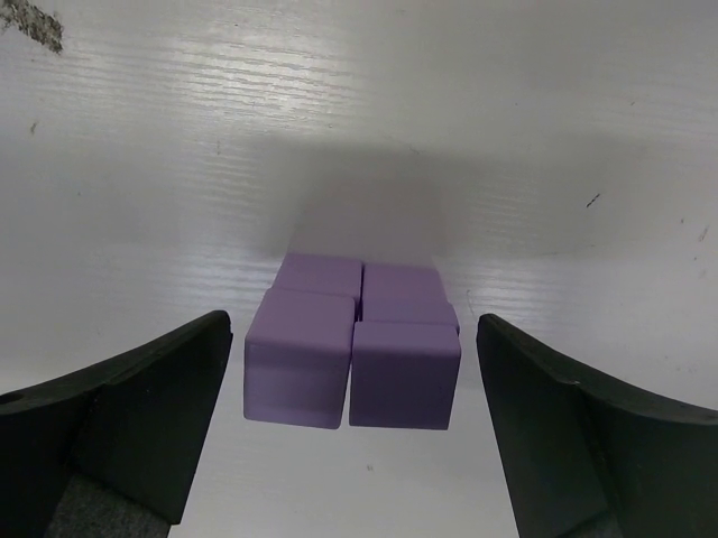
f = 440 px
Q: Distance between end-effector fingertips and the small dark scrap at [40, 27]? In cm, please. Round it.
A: 14
